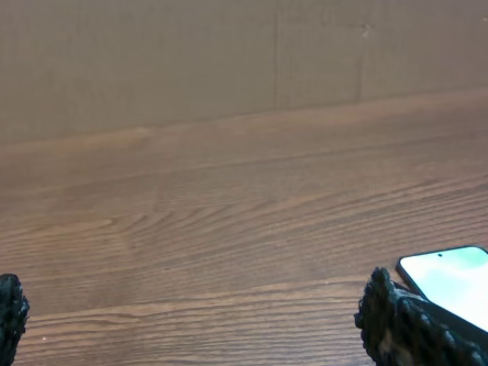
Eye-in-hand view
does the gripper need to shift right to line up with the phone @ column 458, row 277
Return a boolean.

True

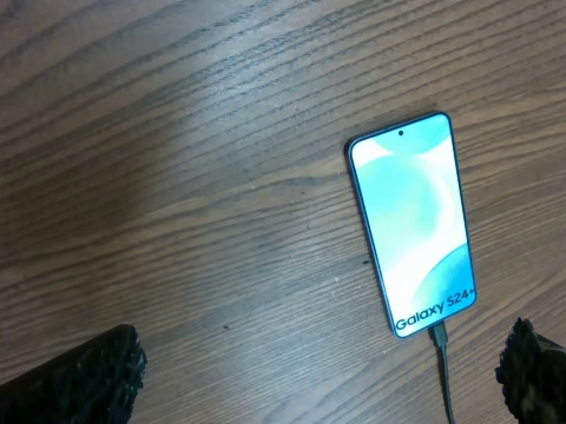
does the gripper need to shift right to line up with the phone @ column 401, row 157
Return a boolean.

True

